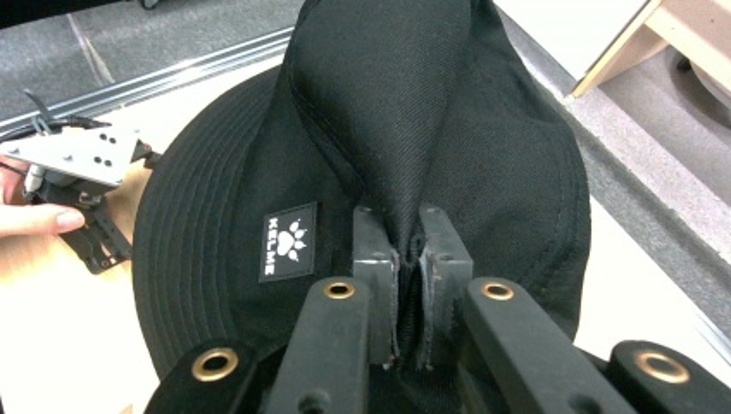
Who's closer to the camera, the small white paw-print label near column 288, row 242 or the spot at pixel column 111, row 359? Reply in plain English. Should be the small white paw-print label near column 288, row 242.
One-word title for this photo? Hat
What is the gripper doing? Gripping a black hat
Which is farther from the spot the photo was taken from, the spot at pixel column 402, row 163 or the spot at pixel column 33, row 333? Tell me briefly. Probably the spot at pixel column 33, row 333.
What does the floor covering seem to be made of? Grey carpet
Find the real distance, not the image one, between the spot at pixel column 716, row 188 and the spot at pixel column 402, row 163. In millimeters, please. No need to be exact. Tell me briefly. roughly 1705 mm
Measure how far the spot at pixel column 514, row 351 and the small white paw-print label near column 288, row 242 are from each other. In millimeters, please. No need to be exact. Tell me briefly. Around 102 mm, point to point.
